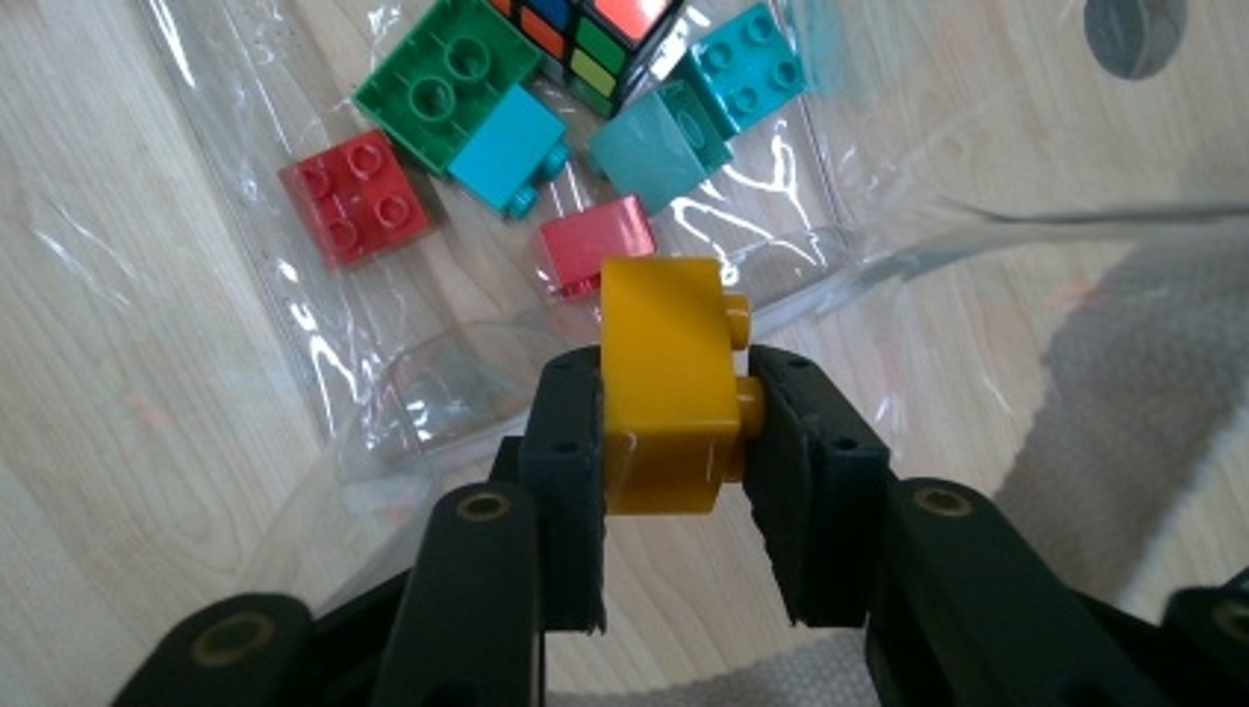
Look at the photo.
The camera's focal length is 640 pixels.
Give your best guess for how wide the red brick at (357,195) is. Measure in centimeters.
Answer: 3.1 cm
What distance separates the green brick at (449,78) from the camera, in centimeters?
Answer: 19.0 cm
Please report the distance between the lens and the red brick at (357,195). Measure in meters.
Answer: 0.187 m
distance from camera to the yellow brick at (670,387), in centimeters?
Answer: 9.6 cm
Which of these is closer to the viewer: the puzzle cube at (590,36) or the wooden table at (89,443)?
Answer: The puzzle cube
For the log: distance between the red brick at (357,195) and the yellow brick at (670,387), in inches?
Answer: 5.3 in
